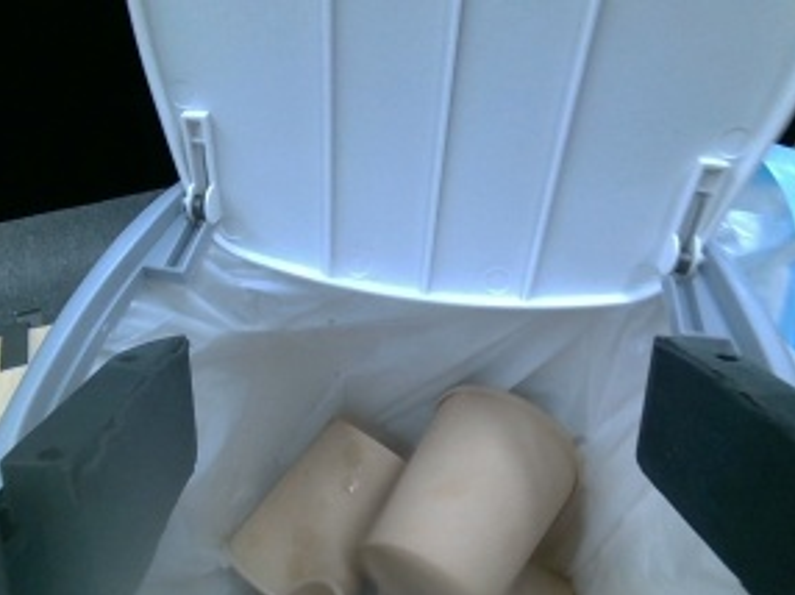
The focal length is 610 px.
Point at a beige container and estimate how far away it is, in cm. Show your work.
Pixel: (487, 479)
Edge pixels: (403, 474), (535, 546)
Size in pixels = sqrt((535 - 403)**2 + (546 - 474)**2) = 150 px
Actual size ~ 5.8 cm
Depth = focal length * actual size / size in pixels = 610 * 5.8 / 150 = 23.6 cm
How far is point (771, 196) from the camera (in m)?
0.182
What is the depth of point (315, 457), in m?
0.293
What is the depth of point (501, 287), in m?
0.195
